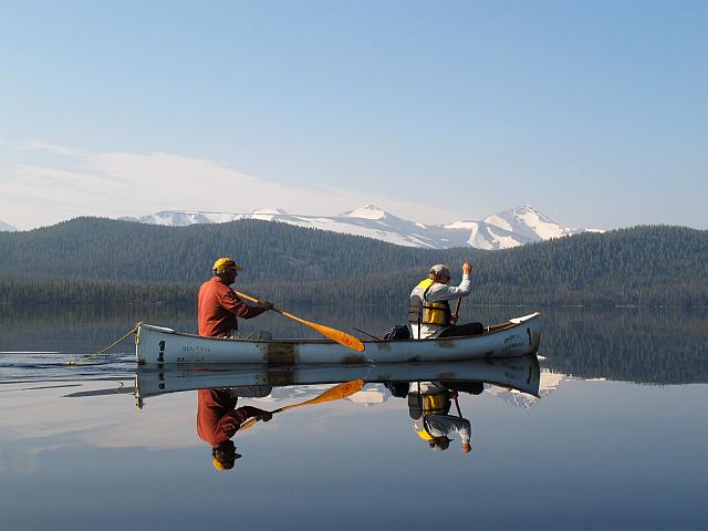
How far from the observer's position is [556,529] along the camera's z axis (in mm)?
7125

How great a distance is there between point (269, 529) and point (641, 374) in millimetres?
16565

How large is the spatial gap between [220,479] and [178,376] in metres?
9.98

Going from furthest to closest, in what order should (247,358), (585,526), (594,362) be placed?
1. (594,362)
2. (247,358)
3. (585,526)

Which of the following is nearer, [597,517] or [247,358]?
[597,517]

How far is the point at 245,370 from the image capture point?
63.6ft

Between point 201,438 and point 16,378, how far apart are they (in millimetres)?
9168

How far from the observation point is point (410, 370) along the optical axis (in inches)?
777

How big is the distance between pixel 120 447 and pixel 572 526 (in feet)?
19.4

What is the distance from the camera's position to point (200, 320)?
2023cm

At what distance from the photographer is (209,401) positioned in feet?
47.0

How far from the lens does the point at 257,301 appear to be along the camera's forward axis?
20656mm

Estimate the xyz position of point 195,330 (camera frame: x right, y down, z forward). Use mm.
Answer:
(-8835, 3602, 44156)

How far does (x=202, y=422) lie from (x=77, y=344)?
19872 millimetres

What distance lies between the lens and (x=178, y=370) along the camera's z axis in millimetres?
19125

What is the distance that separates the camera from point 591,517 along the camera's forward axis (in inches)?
294

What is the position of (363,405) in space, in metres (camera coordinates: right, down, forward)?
(0.17, 2.50, 14.18)

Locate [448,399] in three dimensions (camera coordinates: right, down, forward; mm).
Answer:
(1763, 2505, 14789)

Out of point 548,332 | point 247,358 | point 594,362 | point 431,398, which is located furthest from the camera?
point 548,332

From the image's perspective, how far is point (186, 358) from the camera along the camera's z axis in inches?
764

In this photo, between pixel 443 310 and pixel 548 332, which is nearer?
pixel 443 310

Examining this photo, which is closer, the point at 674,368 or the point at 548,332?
the point at 674,368

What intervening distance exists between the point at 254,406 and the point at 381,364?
23.9ft
